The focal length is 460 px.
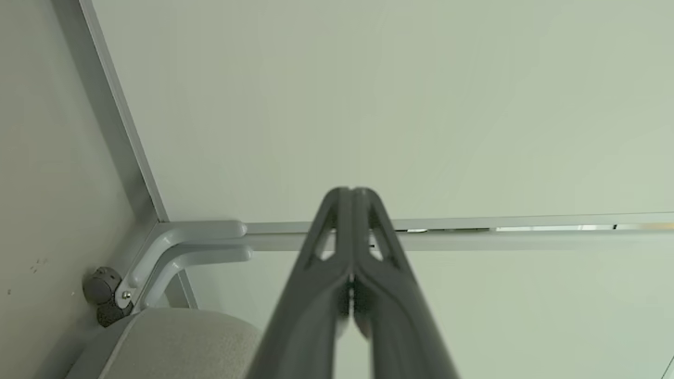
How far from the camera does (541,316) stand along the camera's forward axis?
1.031 metres

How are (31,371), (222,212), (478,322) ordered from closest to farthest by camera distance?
(31,371) < (222,212) < (478,322)

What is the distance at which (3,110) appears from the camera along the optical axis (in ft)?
2.024

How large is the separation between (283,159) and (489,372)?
2.566ft

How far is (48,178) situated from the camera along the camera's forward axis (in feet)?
2.303

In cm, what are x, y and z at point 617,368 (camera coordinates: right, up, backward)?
(70.1, -44.7, -112.4)

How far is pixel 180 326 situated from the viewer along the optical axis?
2.363 feet

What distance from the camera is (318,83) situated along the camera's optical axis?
0.743 m

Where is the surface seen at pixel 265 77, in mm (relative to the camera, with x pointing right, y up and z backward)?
(-115, 185, -743)

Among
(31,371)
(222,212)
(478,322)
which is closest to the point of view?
(31,371)

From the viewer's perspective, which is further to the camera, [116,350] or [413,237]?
[413,237]

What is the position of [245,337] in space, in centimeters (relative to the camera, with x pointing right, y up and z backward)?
(-14.2, -23.2, -71.9)

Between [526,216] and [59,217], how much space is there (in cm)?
82.3

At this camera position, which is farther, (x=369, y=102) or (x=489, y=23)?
(x=369, y=102)

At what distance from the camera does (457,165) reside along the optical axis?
818 mm

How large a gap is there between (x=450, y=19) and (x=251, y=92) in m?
0.335

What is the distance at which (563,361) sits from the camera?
1.120 meters

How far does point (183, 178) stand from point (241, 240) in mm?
178

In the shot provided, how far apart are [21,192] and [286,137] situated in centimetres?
41.0

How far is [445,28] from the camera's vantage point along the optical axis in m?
0.677

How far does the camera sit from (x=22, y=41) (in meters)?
0.649

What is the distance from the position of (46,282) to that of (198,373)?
11.13 inches

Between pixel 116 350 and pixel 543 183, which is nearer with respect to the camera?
pixel 116 350
